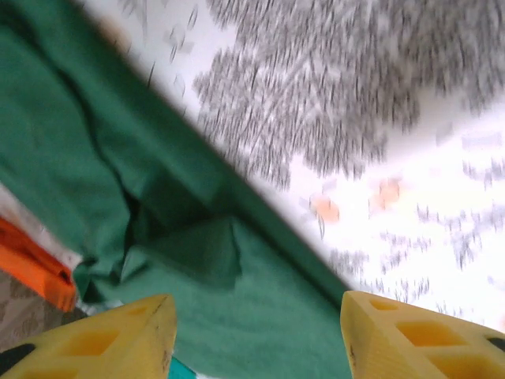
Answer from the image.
The z-distance from the camera to the green cloth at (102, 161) is 16 centimetres.
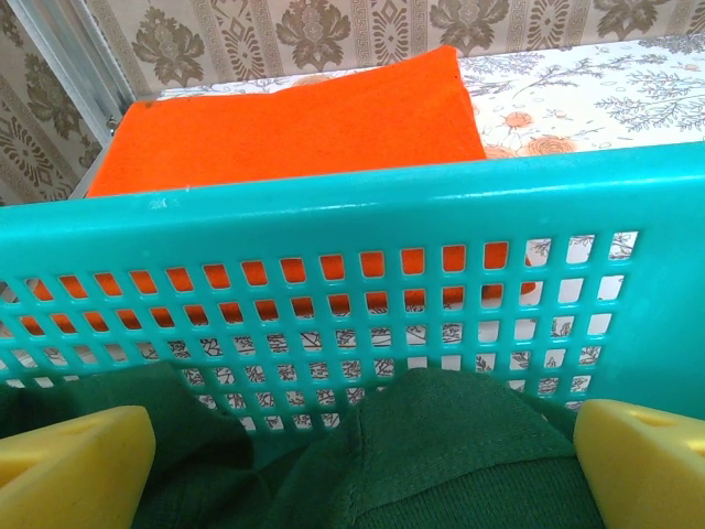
The z-distance from the camera to the orange cloth at (402, 115) is 27 centimetres.
